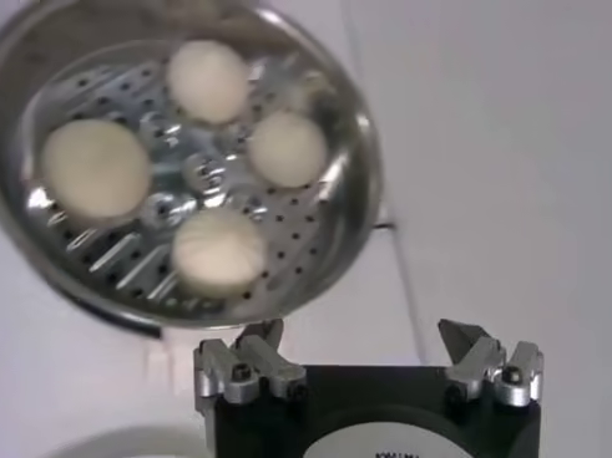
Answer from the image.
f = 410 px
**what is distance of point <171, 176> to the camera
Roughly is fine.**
~38 cm

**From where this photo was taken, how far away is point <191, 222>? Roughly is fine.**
~36 cm

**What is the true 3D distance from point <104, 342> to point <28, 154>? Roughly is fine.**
~21 cm

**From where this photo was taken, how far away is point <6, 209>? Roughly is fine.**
~27 cm

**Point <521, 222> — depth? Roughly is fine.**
~52 cm

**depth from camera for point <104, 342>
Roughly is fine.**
~44 cm

